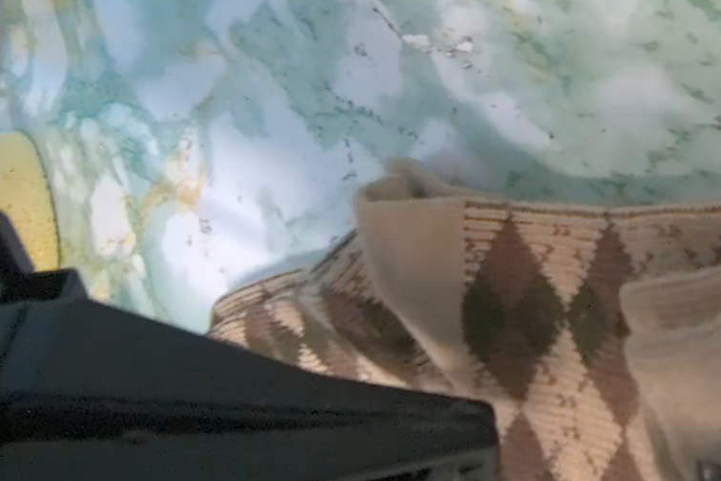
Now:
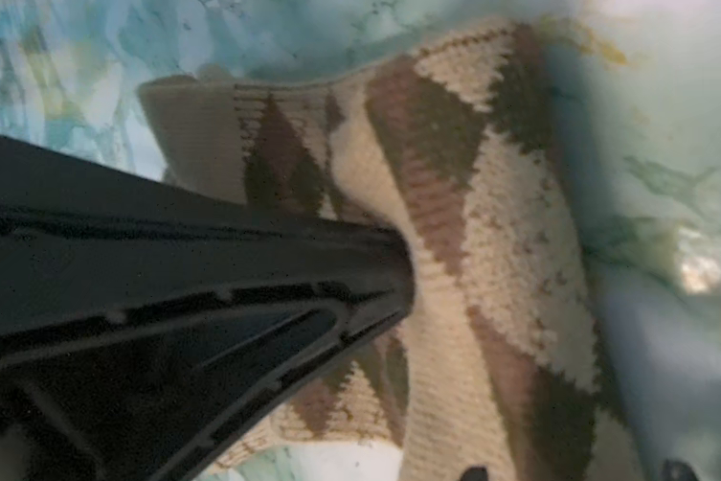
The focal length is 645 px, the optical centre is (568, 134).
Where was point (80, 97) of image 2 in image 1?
[138, 75]
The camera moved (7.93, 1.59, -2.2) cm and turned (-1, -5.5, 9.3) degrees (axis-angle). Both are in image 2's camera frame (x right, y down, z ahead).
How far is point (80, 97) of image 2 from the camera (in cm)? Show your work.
In image 1: (138, 75)
Lens distortion: small
With the camera's turn undone = (138, 75) rotated by (1, 5.5, -9.3) degrees = (217, 129)
Disparity in x = 217 - 80 = 137 px
Pixels from centre = 217 - 568 = -351 px
Depth = (focal length * move right - pixels from centre * move ahead) / disparity = (645 * 7.93 - (-351) * (-2.2)) / 137 = (5114.85 - 772.2) / 137 = 4342.65 / 137 = 31.7 cm
